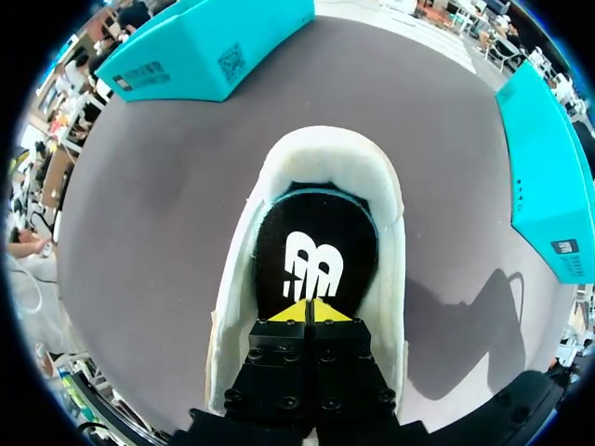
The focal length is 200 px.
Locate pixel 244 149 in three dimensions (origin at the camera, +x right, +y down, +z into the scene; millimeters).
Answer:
(-69, -82, 181)

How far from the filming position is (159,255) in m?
0.17

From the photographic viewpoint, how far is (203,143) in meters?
0.19

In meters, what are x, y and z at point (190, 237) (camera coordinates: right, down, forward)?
(-0.122, 0.009, 0.171)

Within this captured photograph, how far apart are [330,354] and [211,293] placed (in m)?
0.14

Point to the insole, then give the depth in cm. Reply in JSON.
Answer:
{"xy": [316, 218], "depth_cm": 8.0}

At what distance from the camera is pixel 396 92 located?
0.611 ft

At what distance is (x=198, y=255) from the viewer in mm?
169

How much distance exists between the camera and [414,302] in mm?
155

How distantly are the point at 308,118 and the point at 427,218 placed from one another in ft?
0.52

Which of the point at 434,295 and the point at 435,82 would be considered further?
the point at 435,82

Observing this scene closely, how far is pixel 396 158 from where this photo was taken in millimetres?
174

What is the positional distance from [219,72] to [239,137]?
0.09 m

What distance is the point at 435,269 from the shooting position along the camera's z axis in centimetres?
15.8

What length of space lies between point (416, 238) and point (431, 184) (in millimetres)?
60

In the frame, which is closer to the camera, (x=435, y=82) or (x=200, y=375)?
(x=200, y=375)

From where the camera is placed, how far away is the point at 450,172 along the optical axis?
0.558 ft
